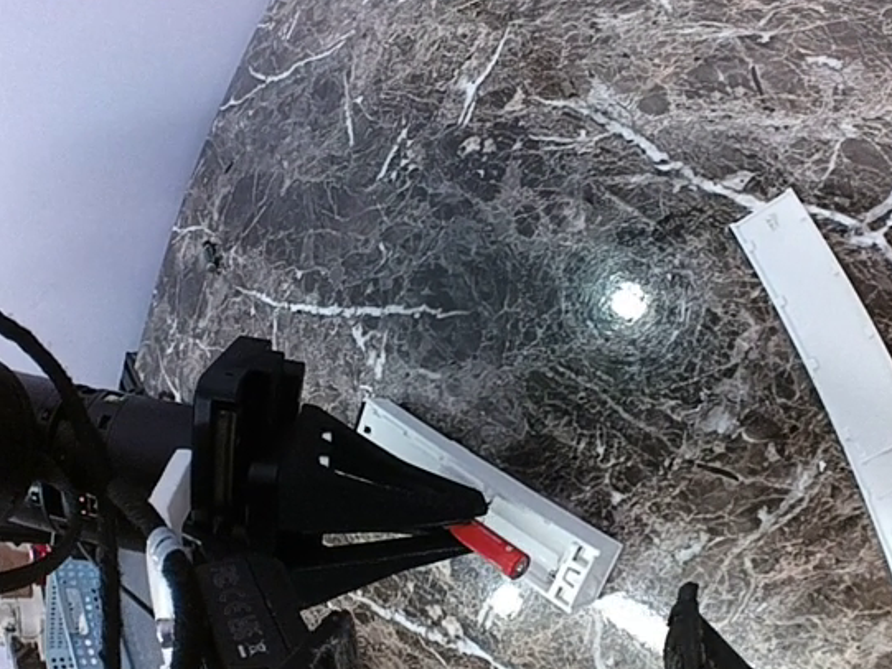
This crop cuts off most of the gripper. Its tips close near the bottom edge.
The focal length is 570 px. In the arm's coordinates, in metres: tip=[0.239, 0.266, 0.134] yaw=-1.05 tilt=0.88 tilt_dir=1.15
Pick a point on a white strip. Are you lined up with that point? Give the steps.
White strip: pixel (851, 368)
Going straight down, the gripper lands at: (706, 551)
Offset right in the picture ≈ 0.058 m
Offset up in the picture ≈ 0.063 m
Picture right, in the arm's axes = (cos(yaw), sin(yaw)) = (cos(-1.05), sin(-1.05)) = (0.498, -0.867)
Picture up, in the arm's axes = (-sin(yaw), cos(yaw)) = (0.867, 0.498)
Move = offset right × picture right + offset up × picture up = 0.058 × (0.498, -0.867) + 0.063 × (0.867, 0.498) = (0.084, -0.019) m
Goal = tip + move = (0.239, 0.266) + (0.084, -0.019) = (0.323, 0.247) m
Length of the move = √(0.084² + (-0.019)²) = 0.086 m
Lined up (within 0.02 m)? 0.086 ≥ 0.02, so no
